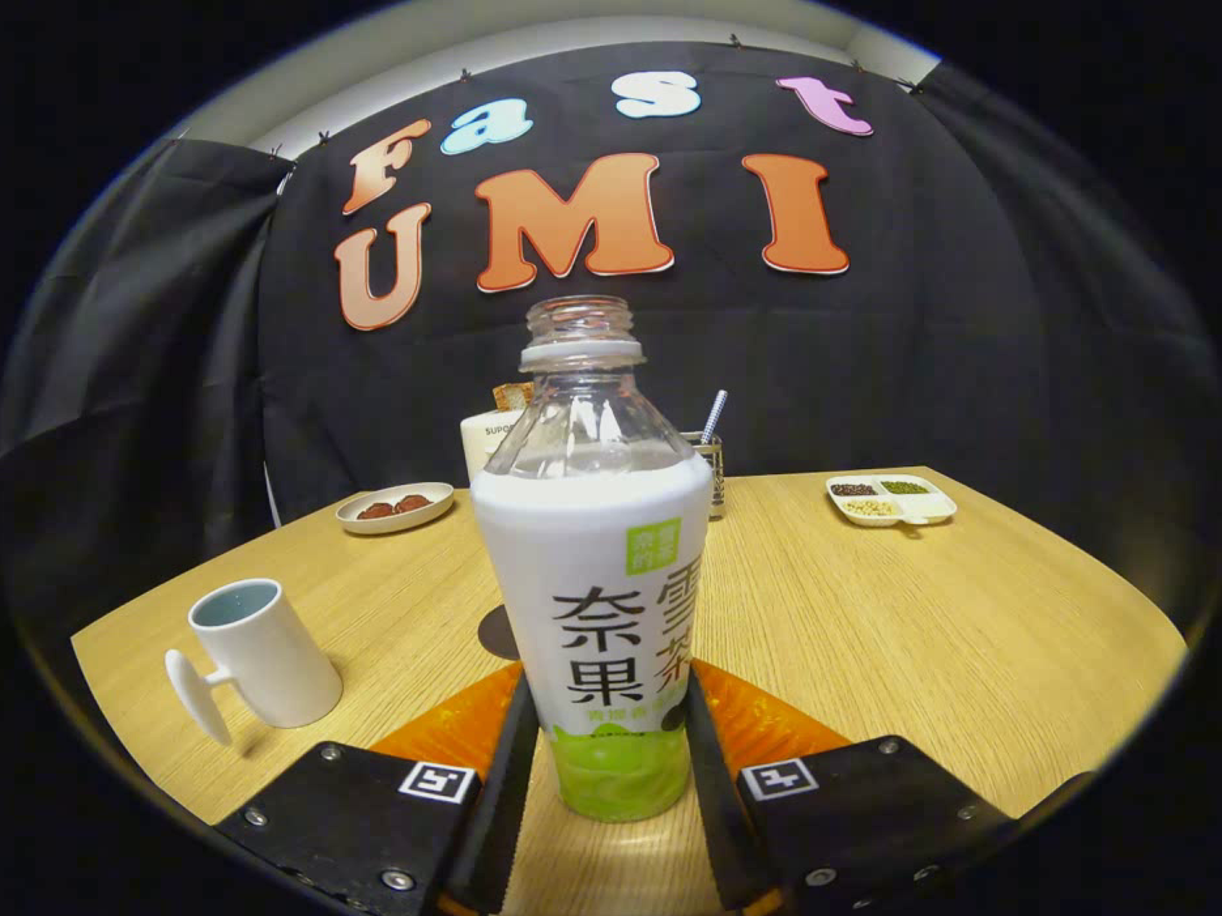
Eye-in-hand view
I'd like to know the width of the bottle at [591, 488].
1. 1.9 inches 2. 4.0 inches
1.
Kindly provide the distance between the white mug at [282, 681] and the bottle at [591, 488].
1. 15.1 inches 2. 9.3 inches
2.
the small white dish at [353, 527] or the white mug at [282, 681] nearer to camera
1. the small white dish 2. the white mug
2.
